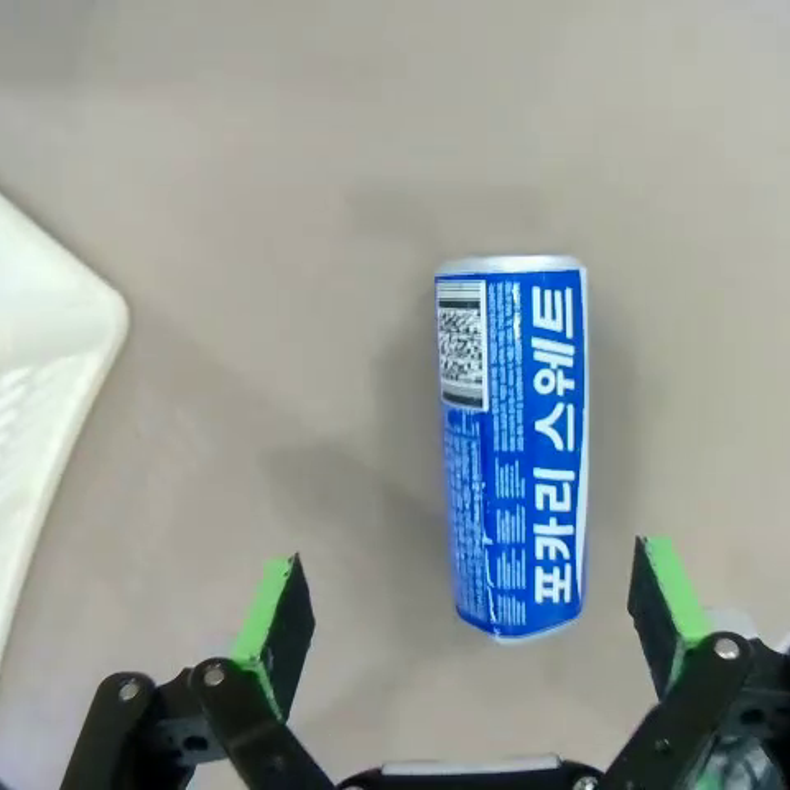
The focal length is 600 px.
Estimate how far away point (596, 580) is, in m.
0.25
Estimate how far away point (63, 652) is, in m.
0.27
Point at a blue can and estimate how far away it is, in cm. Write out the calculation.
Location: (512, 446)
Edge pixels: (442, 450), (587, 446)
Span in the image = sqrt((587 - 442)^2 + (450 - 446)^2) = 145 px
True span: about 4.9 cm
Distance from the camera = focal length * true span / span in the image = 600 * 4.9 / 145 = 20.3 cm
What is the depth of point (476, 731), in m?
0.27
